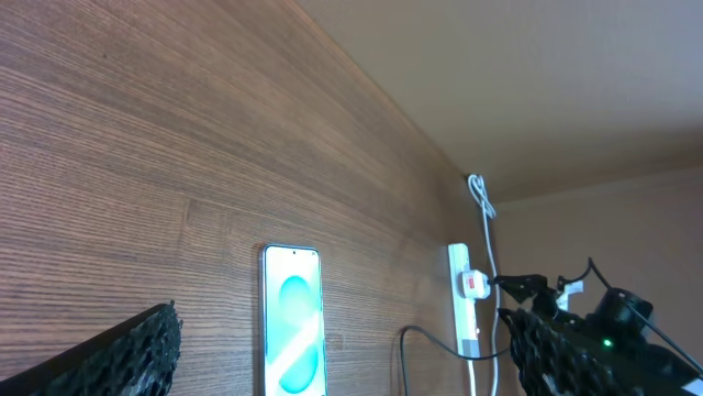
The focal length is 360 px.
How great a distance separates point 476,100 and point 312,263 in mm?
444

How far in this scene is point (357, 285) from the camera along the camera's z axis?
0.41 meters

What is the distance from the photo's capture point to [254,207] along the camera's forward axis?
0.30 m

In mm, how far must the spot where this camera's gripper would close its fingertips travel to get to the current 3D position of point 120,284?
174

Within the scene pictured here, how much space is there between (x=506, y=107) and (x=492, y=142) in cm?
12.6

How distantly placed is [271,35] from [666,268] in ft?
3.18

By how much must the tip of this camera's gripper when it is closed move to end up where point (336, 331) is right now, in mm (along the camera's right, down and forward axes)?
(-15, 99, 262)

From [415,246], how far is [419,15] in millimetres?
327

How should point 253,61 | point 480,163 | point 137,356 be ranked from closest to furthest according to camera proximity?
point 137,356 < point 253,61 < point 480,163

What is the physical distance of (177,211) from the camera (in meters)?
0.24

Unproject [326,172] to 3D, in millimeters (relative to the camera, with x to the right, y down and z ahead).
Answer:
(-29, -30, 404)

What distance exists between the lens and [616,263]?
86.1 centimetres

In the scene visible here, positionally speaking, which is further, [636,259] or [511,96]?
[636,259]

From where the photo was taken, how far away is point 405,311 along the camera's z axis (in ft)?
1.60

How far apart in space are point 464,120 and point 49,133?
624 millimetres

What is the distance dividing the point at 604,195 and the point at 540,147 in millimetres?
299

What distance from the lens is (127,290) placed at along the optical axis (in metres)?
0.21

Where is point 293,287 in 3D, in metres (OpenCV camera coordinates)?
(-0.051, 0.077, 0.311)

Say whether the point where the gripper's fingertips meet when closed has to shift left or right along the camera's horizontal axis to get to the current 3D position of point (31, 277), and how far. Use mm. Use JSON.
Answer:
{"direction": "left", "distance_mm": 157}

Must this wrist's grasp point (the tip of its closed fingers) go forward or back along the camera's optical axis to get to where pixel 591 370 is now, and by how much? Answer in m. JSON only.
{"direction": "back", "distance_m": 0.028}

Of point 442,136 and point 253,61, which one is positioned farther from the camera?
point 442,136

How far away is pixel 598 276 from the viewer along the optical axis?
0.84 metres

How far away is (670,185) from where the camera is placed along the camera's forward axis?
837 millimetres

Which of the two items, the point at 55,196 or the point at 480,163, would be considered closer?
the point at 55,196

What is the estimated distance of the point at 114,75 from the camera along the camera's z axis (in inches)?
9.05

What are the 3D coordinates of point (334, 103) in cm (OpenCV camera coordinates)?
(-2.2, -12.0, 45.0)

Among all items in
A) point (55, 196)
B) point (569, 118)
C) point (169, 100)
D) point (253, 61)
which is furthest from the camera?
point (569, 118)
